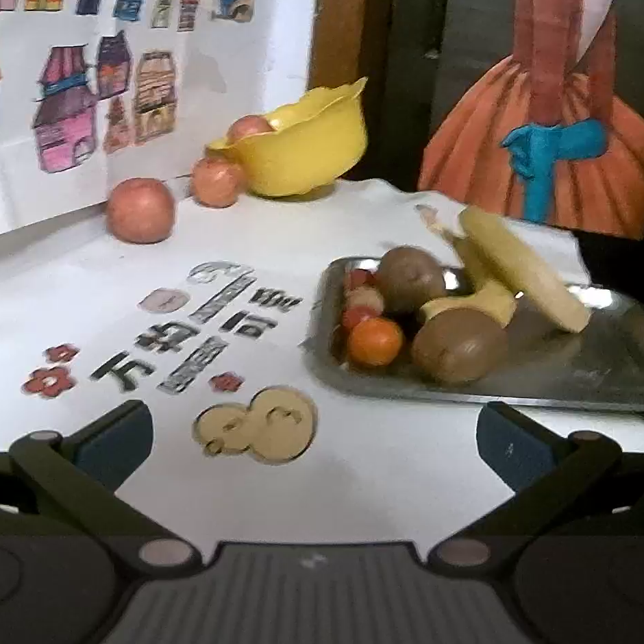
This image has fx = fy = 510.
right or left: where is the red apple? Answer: left
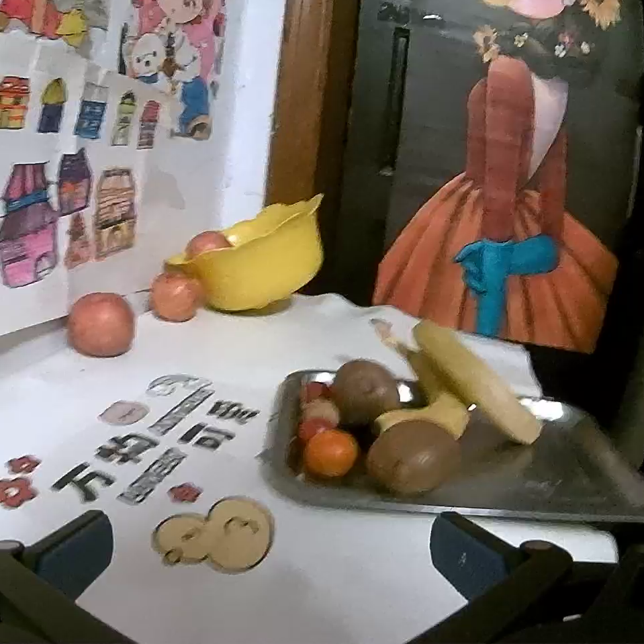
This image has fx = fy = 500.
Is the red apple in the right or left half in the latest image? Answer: left
